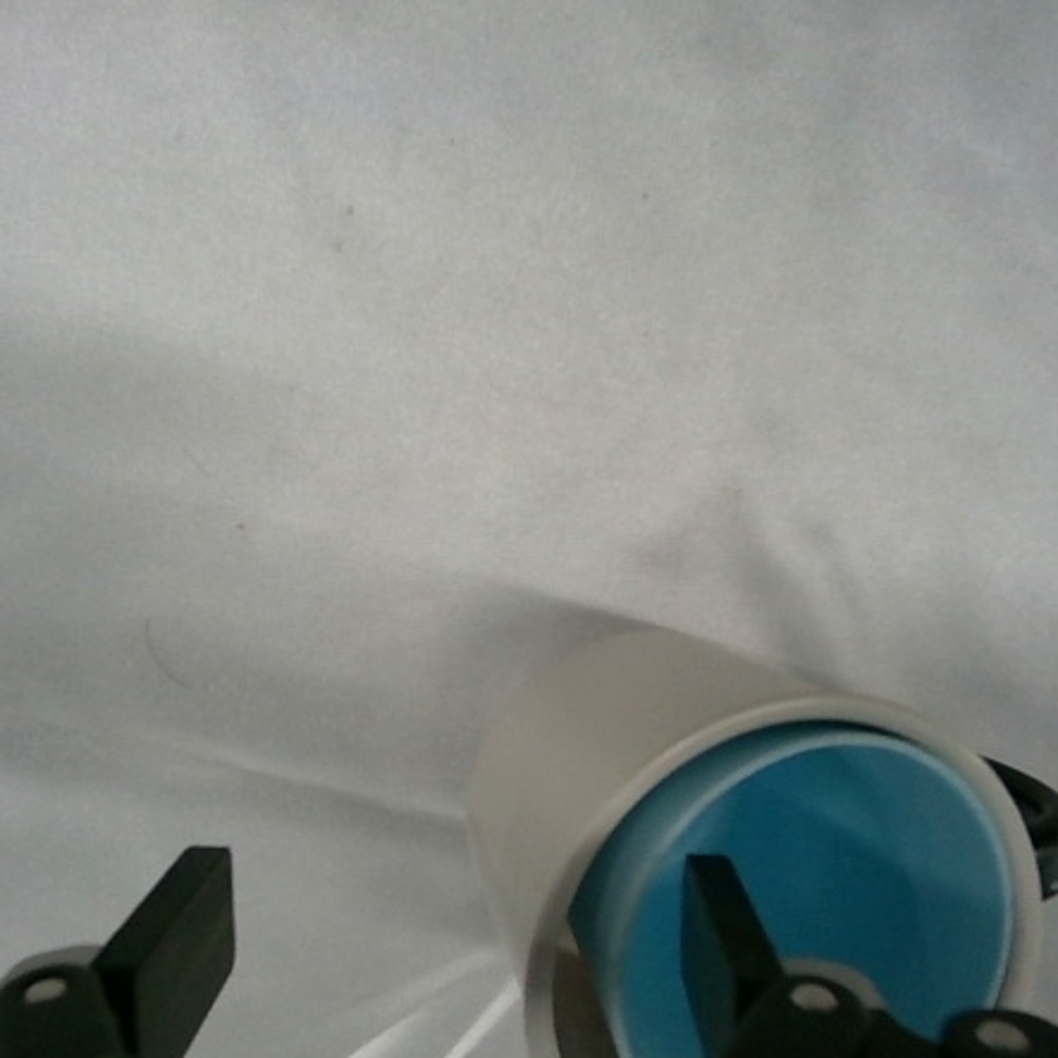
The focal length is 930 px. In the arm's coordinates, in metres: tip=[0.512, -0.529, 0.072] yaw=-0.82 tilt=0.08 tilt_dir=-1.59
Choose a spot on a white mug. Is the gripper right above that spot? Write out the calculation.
White mug: pixel (548, 789)
Going straight down, the gripper lands at: (458, 759)
Gap right in the picture ≈ 0.018 m
Gap up in the picture ≈ 0.012 m, ignoring height (the point only appears below the landing spot because of the viewpoint)
Picture right, in the arm's axes = (cos(yaw), sin(yaw)) = (cos(-0.82), sin(-0.82)) = (0.682, -0.731)
Picture up, in the arm's axes = (-sin(yaw), cos(yaw)) = (0.731, 0.682)
Move = gap right · picture right + gap up · picture up = 0.018 · (0.682, -0.731) + 0.012 · (0.731, 0.682) = (0.021, -0.005) m
New position = tip + move = (0.512, -0.529) + (0.021, -0.005) = (0.533, -0.534) m
Distance to move = √(0.021² + (-0.005)²) = 0.022 m
Lined up (within 0.02 m)? 0.022 ≥ 0.02, so no
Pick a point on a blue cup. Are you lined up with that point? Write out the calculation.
Blue cup: pixel (820, 906)
Going straight down, the gripper lands at: (458, 759)
Gap right in the picture ≈ 0.081 m
Gap up in the picture ≈ -0.025 m
Picture right, in the arm's axes = (cos(yaw), sin(yaw)) = (cos(-0.82), sin(-0.82)) = (0.682, -0.731)
Picture up, in the arm's axes = (-sin(yaw), cos(yaw)) = (0.731, 0.682)
Move = gap right · picture right + gap up · picture up = 0.081 · (0.682, -0.731) + (-0.025) · (0.731, 0.682) = (0.037, -0.076) m
New position = tip + move = (0.512, -0.529) + (0.037, -0.076) = (0.549, -0.605) m
Distance to move = √(0.037² + (-0.076)²) = 0.085 m
Lined up (within 0.02 m)? 0.085 ≥ 0.02, so no
